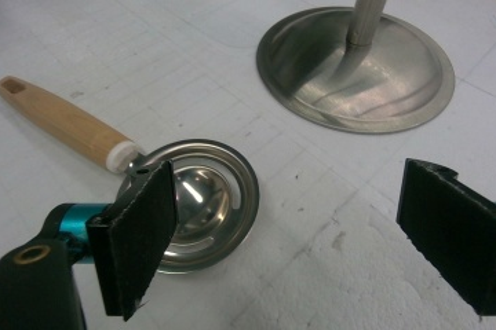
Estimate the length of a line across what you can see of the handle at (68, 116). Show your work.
Actual size ≈ 2.1 cm
Edge pixels: (56, 136), (75, 106)
Apparent size = √((75 - 56)² + (136 - 106)²) = 36 px
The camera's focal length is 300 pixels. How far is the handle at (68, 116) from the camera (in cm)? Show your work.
Depth = focal length × actual size / apparent size = 300 × 2.1 / 36 = 17.5 cm
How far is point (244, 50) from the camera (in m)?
0.236
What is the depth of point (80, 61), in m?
0.230
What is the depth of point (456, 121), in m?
0.195
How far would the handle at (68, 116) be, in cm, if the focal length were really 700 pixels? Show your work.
Depth = focal length × actual size / apparent size = 700 × 2.1 / 36 = 40.8 cm
